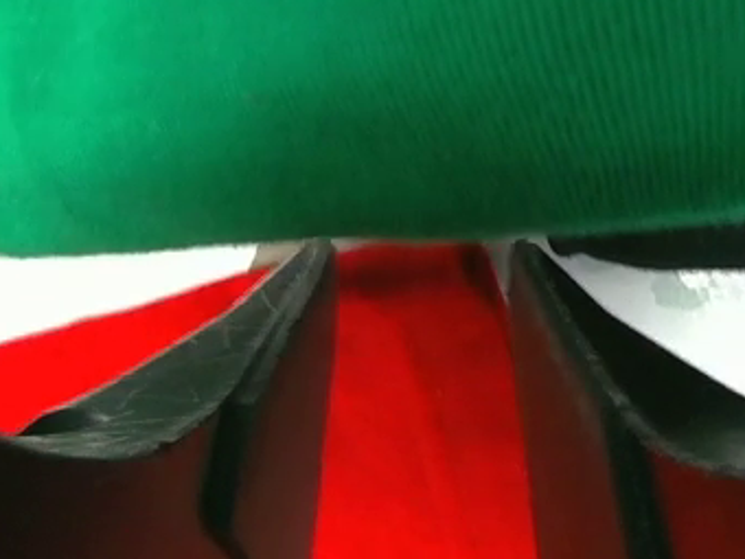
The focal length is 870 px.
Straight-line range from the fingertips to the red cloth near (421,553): 7 cm.
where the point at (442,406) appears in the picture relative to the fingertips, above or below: Below.
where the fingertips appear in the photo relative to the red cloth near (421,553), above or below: Above.
